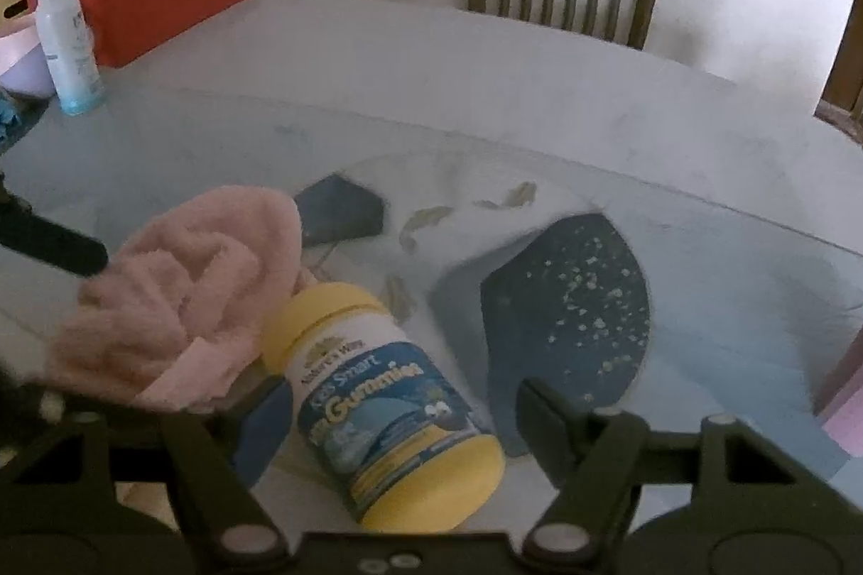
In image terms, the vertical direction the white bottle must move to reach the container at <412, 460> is down.
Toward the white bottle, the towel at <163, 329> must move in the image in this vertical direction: up.
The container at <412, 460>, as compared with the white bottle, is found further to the right in the image.
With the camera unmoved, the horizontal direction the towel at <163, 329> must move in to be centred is right.
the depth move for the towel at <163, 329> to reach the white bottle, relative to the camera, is farther
